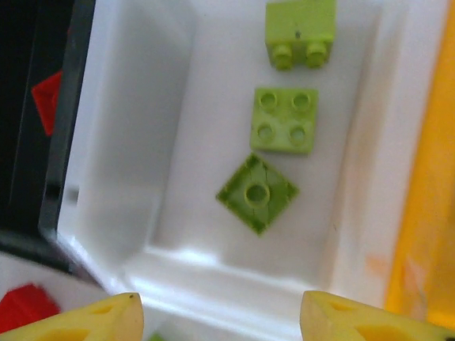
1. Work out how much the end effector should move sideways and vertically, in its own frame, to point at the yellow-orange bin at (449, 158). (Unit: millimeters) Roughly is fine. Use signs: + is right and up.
66, 41
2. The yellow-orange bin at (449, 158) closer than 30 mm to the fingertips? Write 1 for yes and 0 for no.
0
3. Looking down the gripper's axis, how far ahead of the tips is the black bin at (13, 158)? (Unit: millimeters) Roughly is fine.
142
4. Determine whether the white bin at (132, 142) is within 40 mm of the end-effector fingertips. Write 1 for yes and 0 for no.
0
